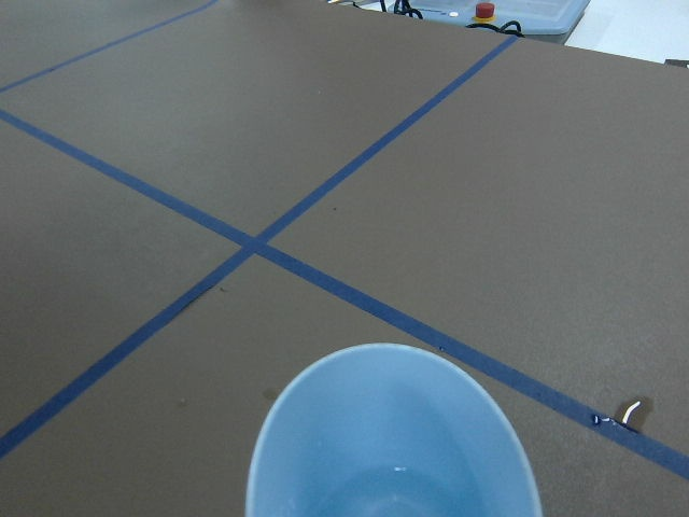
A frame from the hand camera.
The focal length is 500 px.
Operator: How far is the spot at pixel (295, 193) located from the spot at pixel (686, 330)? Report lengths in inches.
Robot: 9.7in
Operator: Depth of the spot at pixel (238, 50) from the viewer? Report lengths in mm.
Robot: 556mm
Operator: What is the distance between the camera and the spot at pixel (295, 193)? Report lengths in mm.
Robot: 355mm
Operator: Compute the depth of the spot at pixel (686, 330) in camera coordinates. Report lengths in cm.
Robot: 25.2cm
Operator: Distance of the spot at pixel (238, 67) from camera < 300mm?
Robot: no
